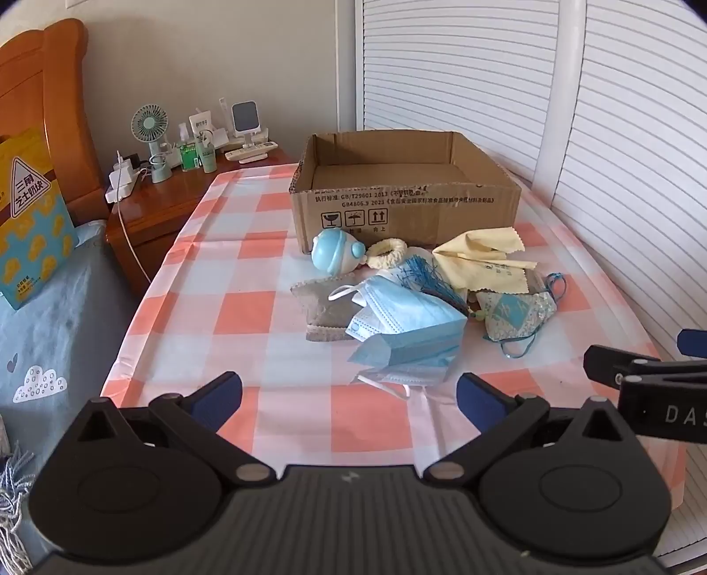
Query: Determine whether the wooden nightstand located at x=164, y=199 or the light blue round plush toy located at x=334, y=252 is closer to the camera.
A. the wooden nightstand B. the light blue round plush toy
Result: B. the light blue round plush toy
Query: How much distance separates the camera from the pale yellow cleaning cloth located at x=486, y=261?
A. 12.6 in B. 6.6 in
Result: A. 12.6 in
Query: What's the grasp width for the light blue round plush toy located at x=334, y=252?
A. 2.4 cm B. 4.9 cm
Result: B. 4.9 cm
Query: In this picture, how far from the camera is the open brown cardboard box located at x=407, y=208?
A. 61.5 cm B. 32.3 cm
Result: B. 32.3 cm
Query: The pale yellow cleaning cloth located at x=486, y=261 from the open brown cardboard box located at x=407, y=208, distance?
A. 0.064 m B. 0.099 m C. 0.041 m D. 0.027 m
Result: B. 0.099 m
